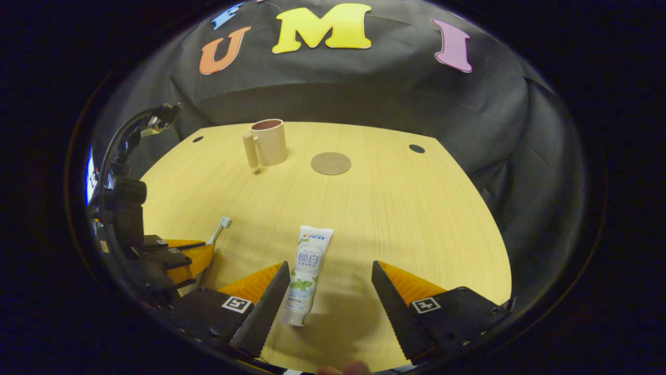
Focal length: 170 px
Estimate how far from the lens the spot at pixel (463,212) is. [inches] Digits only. 10.8
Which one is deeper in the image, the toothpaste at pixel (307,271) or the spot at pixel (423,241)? spot at pixel (423,241)
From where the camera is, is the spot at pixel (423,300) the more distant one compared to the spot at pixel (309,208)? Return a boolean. False
